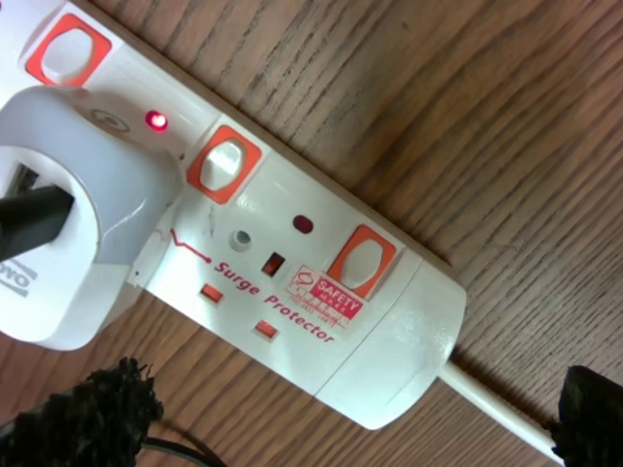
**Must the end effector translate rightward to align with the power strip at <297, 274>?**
no

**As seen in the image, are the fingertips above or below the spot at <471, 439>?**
above

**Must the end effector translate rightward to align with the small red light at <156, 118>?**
no

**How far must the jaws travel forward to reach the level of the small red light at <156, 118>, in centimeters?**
5.8 centimeters

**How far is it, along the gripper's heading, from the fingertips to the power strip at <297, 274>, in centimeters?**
4.9 centimeters

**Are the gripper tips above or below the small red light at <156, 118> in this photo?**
below

